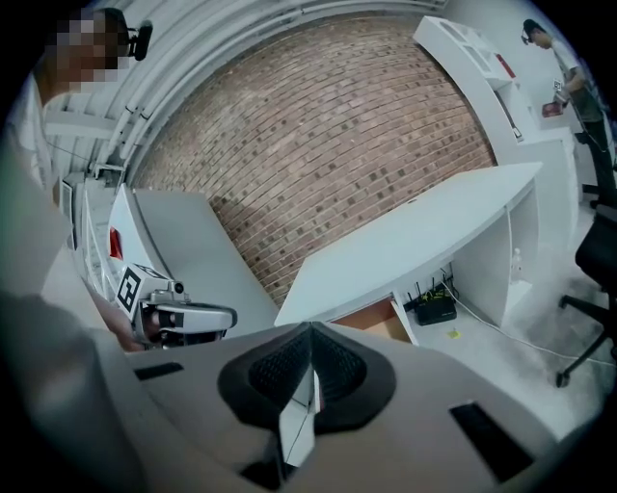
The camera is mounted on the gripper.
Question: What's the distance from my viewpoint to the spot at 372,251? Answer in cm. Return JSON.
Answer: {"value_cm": 49.3}

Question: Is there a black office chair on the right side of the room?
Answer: Yes, there is.

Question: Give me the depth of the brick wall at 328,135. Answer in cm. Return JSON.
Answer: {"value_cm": 74.6}

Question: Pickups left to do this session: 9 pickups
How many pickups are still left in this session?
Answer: There are 9 pickups left in this session.

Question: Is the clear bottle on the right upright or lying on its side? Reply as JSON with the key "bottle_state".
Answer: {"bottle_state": "upright"}

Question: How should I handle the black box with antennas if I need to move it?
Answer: Hold it by its body rather than its antennas, and take care not to tug on the attached cables.

